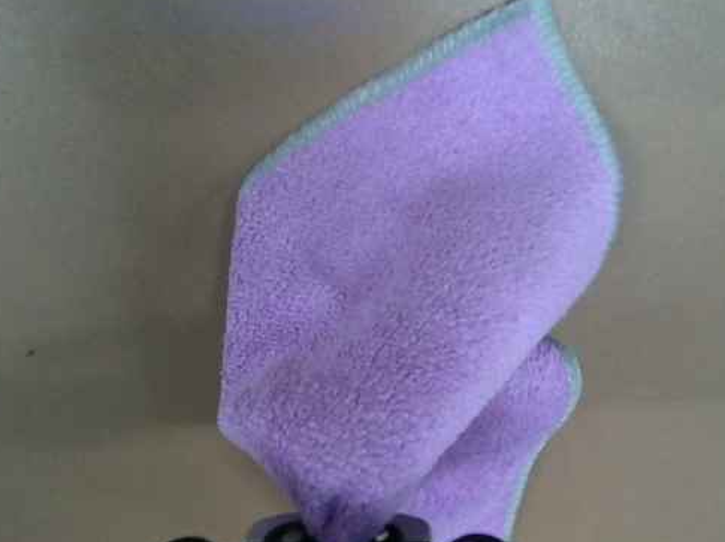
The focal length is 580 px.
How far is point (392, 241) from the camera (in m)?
0.154
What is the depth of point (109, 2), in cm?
14.3
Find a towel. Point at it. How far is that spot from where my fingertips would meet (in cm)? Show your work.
Where the fingertips would meet: pixel (349, 486), depth ≈ 16.4 cm
Towel: pixel (422, 232), depth ≈ 15.2 cm
Ahead = object depth - fingertip depth = 15.2 - 16.4 = -1.2 cm
Right of the fingertips ≈ 2.0 cm
Down from the fingertips ≈ -7.1 cm
Total distance = √(ahead² + right² + down²) = √((-1.2)² + 2.0² + (-7.1)²) = 7.5 cm
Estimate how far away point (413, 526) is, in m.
0.124
